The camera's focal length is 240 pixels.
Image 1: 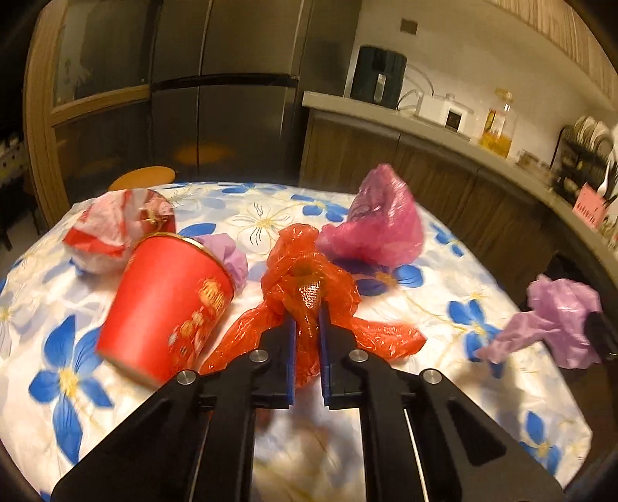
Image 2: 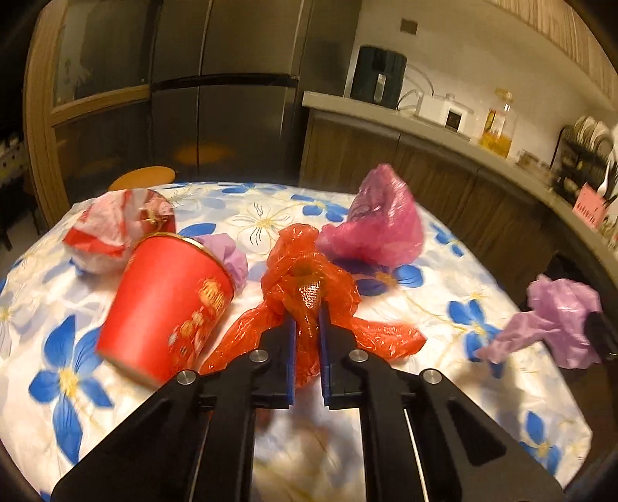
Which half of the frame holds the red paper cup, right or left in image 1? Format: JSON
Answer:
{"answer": "left"}
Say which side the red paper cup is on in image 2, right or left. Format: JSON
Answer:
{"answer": "left"}
